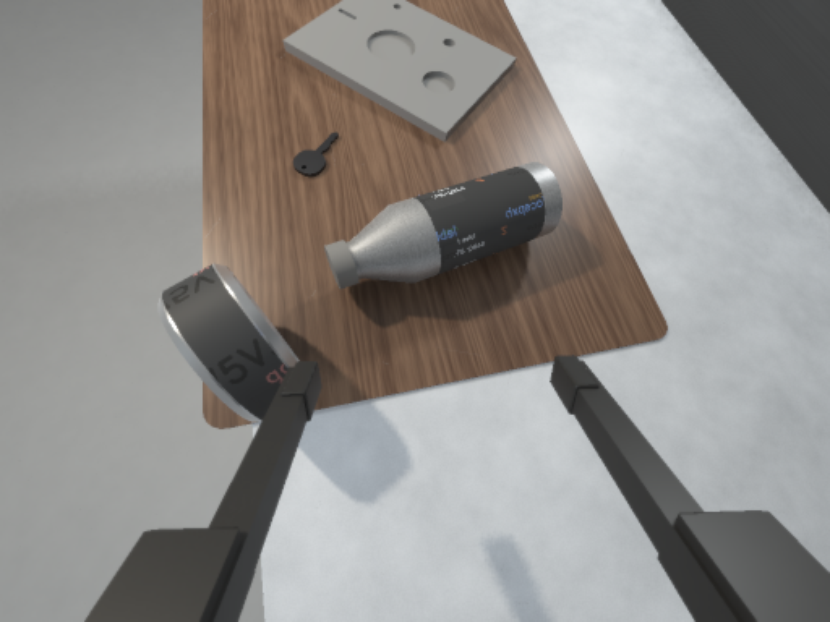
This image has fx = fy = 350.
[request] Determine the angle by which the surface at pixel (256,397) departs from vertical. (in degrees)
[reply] approx. 29 degrees
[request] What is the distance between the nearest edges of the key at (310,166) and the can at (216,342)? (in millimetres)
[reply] approx. 122 mm
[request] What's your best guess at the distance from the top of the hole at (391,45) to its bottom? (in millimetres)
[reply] approx. 4 mm
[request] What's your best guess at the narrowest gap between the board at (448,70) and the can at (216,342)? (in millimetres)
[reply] approx. 218 mm
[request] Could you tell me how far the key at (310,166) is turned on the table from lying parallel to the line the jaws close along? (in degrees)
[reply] approx. 60 degrees
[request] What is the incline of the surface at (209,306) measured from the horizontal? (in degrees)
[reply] approx. 4 degrees
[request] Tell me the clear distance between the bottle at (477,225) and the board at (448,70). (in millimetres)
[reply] approx. 77 mm
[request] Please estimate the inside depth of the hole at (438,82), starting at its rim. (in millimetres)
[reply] approx. 5 mm
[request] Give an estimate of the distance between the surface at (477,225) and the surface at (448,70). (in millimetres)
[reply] approx. 217 mm
